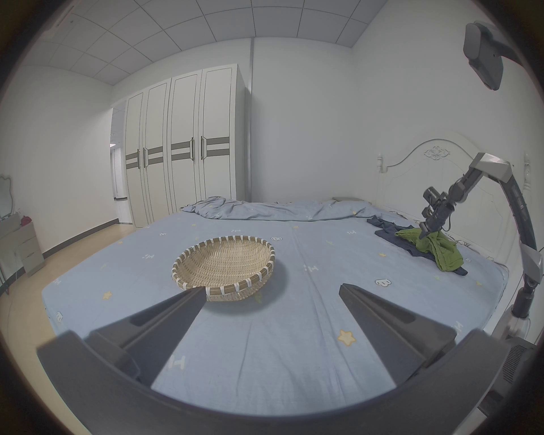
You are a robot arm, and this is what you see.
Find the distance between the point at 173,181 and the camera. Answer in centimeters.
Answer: 140.3 centimeters
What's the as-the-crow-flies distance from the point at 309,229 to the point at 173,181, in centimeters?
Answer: 149.4 centimeters
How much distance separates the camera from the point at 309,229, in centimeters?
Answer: 78.3 centimeters
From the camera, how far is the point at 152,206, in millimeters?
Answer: 1481 millimeters
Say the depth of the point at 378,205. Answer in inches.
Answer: 53.8 inches
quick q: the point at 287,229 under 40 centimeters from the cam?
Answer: No
